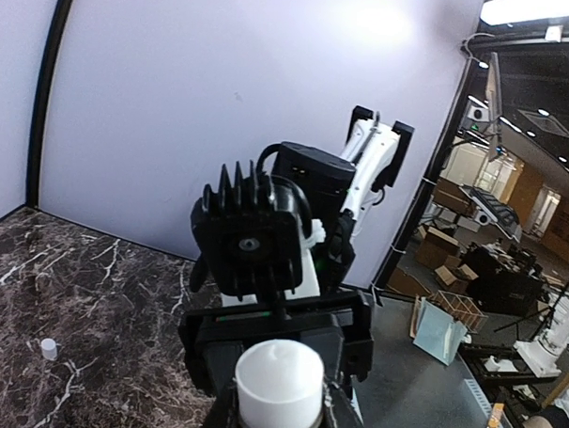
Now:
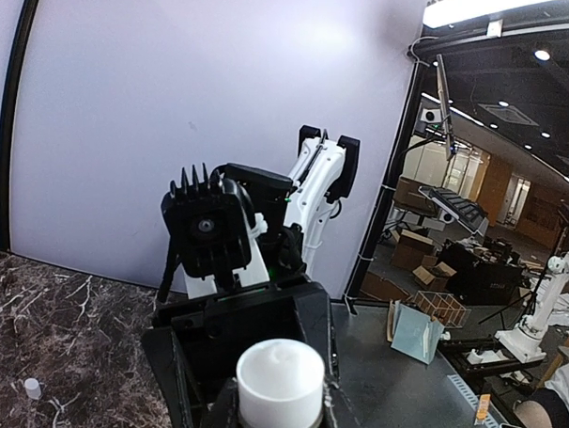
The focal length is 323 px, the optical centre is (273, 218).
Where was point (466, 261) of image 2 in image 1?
[489, 266]
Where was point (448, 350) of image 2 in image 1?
[467, 353]
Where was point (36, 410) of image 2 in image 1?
[50, 372]
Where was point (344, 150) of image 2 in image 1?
[398, 136]
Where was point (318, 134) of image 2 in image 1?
[371, 117]
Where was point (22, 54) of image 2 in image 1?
[66, 11]
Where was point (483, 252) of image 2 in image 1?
[507, 260]
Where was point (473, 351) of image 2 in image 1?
[491, 358]
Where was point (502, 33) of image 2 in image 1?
[562, 38]
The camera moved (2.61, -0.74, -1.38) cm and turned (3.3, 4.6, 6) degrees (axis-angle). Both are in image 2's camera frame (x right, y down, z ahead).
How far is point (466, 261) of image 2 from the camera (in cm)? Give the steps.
In image 1: (489, 266)
Lens distortion: too large to triangulate
Estimated depth ≈ 311.0 cm
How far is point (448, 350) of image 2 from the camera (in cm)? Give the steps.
In image 1: (467, 353)
Lens distortion: too large to triangulate
Estimated depth ≈ 73.6 cm
